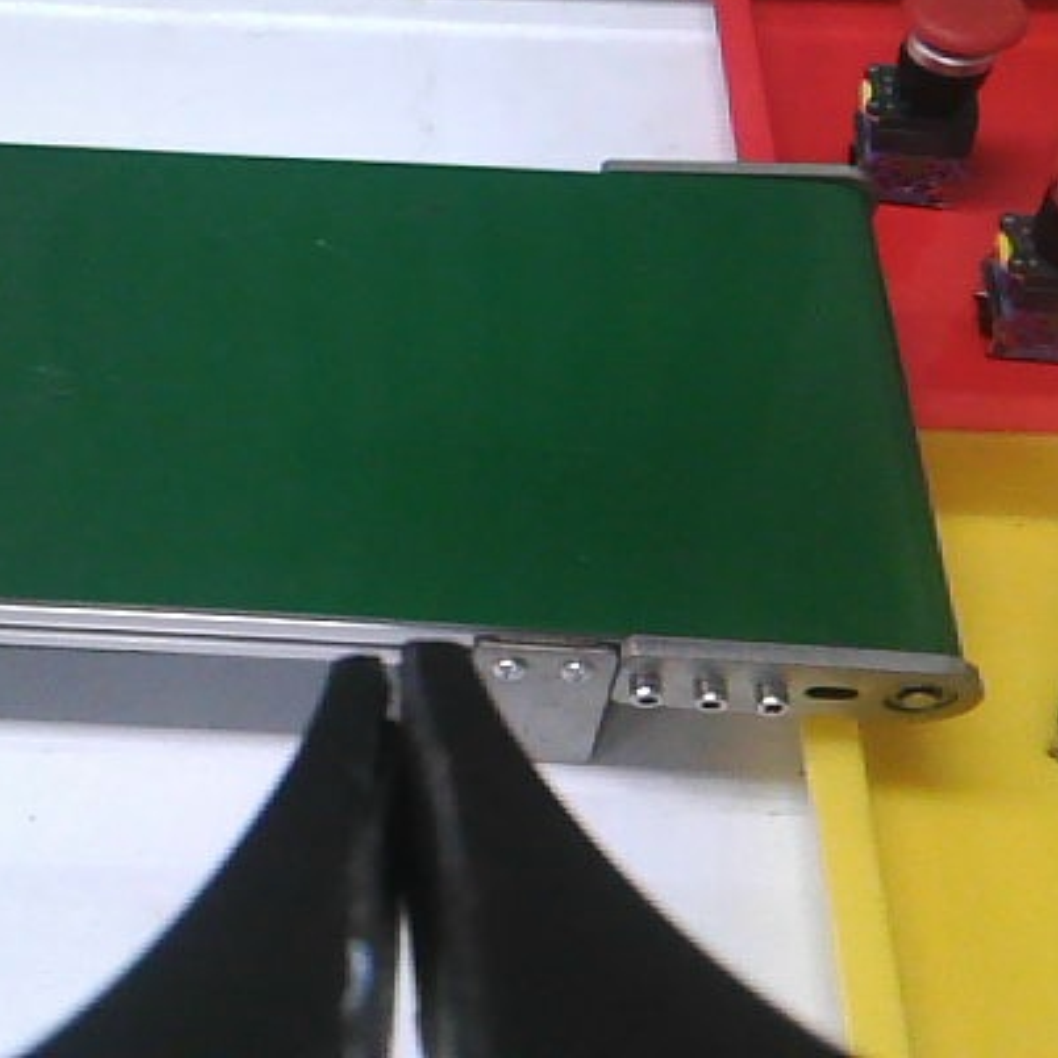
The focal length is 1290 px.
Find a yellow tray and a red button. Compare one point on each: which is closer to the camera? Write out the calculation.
Yellow tray: at (1017, 914), depth ≈ 32.3 cm
Red button: at (964, 11), depth ≈ 40.9 cm
Compare the depths: 32.3 < 40.9
Closer to the camera: yellow tray
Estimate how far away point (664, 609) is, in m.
0.298
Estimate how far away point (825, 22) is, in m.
0.525
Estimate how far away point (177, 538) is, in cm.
30.9
